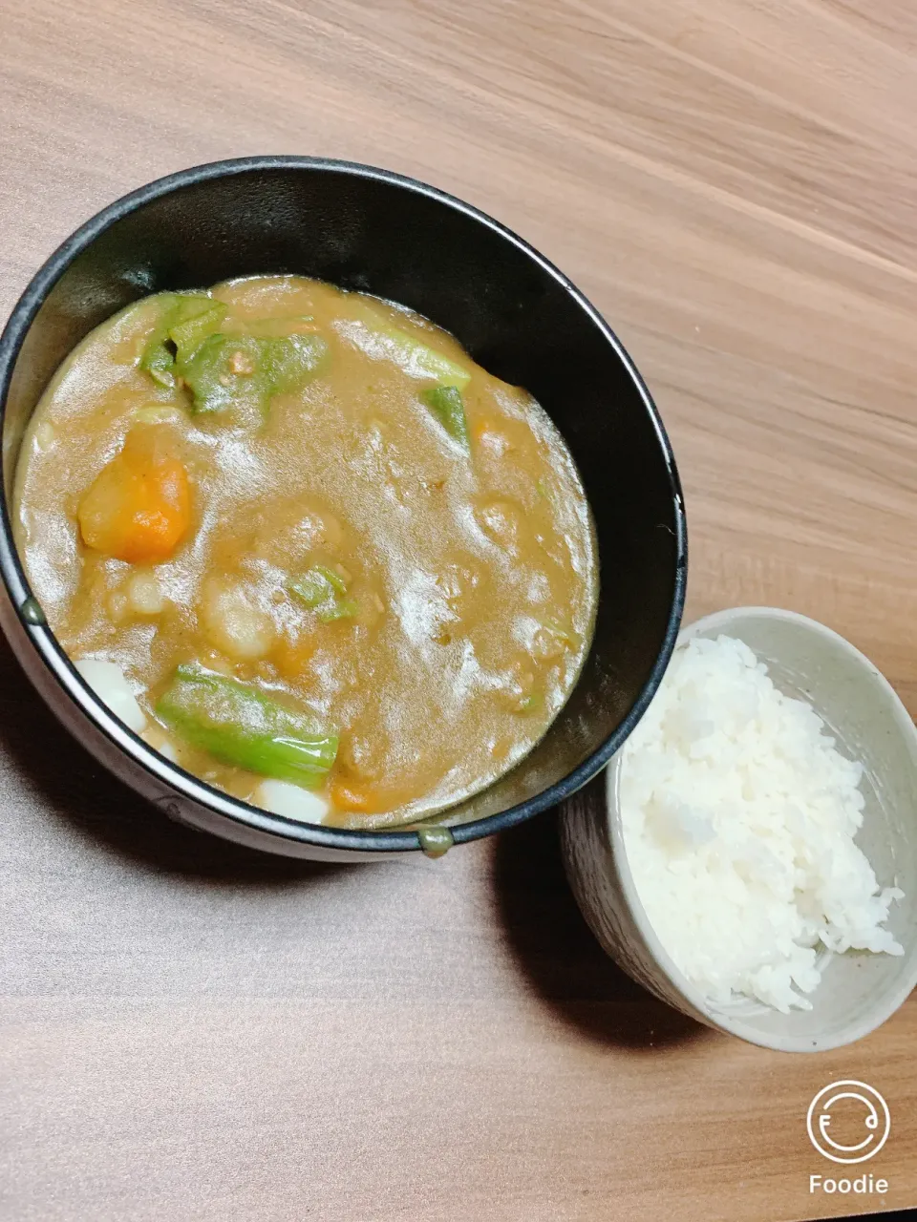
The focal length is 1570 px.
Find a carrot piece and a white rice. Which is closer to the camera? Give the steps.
Carrot piece: at (138, 501), depth ≈ 37.2 cm
White rice: at (745, 832), depth ≈ 45.8 cm
Comparison: 37.2 < 45.8
Answer: carrot piece
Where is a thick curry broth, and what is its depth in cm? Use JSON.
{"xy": [334, 507], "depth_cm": 40.0}
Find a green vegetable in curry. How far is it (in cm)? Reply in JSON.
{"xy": [245, 727], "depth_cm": 37.3}
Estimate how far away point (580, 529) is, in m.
0.432
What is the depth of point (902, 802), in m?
0.478
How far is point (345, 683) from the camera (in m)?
0.389
